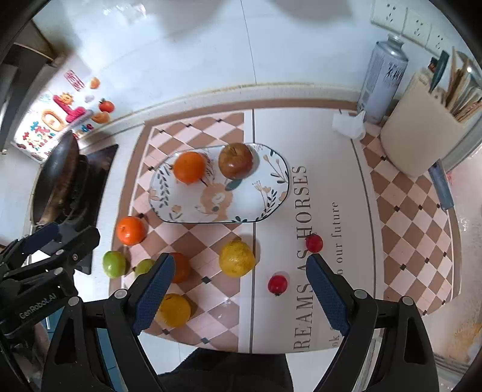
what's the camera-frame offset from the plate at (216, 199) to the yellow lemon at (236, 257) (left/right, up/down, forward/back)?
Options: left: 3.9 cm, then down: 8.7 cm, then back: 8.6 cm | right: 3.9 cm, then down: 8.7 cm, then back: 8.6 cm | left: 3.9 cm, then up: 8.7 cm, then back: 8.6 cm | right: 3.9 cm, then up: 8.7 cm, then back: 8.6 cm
right: 3.9 cm, then down: 8.7 cm, then back: 8.6 cm

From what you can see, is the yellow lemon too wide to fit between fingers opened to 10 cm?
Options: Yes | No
No

